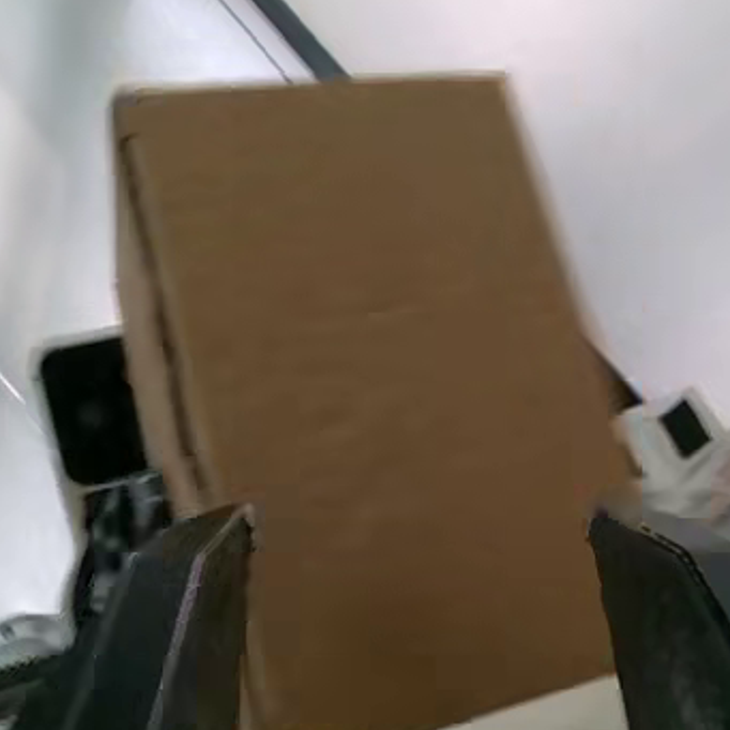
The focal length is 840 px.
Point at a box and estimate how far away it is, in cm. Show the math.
Location: (371, 375)
Opposite edges: (279, 86), (469, 717)
Apparent span = √((469 - 279)² + (717 - 86)²) = 659 px
Actual span ≈ 9.1 cm
Distance from the camera = focal length · actual span / apparent span = 840 · 9.1 / 659 = 11.6 cm
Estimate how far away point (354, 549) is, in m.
0.110
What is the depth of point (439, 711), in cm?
10.8
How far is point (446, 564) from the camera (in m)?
0.113
